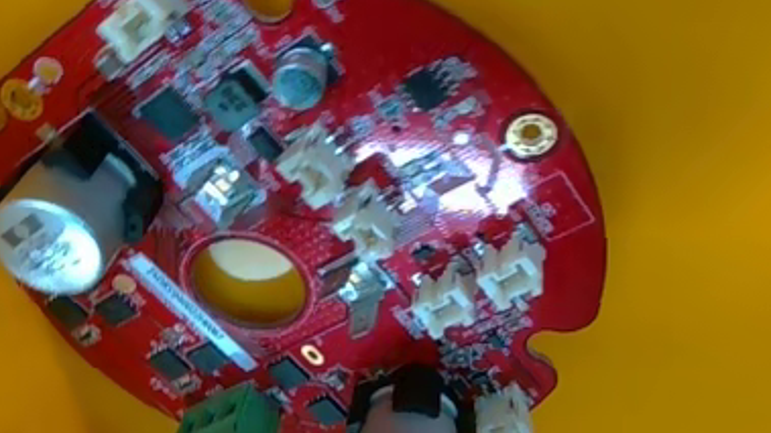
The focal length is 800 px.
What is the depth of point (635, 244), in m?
0.129
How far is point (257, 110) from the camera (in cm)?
10.2
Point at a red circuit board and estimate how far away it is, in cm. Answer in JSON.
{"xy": [448, 181], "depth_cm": 10.8}
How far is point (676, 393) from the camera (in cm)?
14.6
